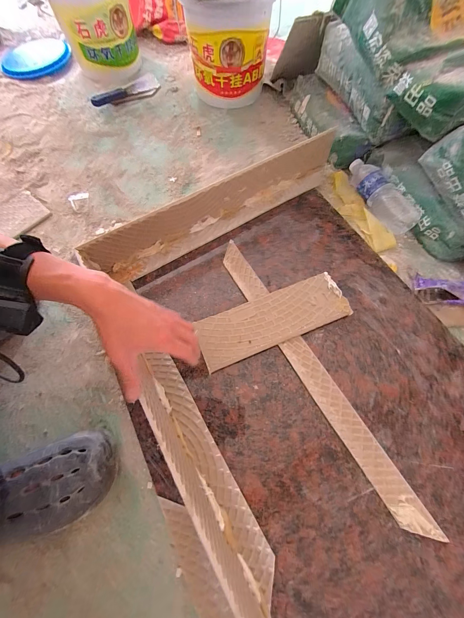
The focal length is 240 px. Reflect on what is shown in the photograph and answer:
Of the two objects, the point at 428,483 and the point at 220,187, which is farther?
the point at 220,187

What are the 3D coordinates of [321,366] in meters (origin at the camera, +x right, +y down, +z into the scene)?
(0.164, 0.106, 0.442)

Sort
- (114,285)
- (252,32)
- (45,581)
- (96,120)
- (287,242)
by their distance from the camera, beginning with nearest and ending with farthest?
1. (114,285)
2. (45,581)
3. (287,242)
4. (252,32)
5. (96,120)

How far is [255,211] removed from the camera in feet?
1.928

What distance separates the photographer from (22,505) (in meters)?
0.334

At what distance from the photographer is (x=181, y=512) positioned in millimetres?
364

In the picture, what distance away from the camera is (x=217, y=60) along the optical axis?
68.4 cm

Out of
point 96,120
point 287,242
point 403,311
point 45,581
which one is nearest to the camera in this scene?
point 45,581

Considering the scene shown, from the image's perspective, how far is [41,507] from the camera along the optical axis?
342mm

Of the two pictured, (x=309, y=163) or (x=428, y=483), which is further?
(x=309, y=163)

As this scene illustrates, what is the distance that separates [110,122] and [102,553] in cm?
105.2

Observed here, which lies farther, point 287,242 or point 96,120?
point 96,120

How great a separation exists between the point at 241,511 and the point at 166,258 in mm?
479

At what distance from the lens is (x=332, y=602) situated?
0.327m

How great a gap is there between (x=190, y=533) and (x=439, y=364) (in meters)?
0.503

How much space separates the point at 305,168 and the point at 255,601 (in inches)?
31.79

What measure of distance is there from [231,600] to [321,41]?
1068 millimetres

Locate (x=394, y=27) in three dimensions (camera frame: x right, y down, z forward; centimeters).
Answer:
(28.1, -48.8, 41.9)

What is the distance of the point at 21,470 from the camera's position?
34.7 centimetres

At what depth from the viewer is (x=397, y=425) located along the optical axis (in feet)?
1.334

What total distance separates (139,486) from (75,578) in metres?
0.136

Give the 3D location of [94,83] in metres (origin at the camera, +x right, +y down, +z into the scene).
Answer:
(-0.498, -0.814, 0.876)

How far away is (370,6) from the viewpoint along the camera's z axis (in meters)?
0.446
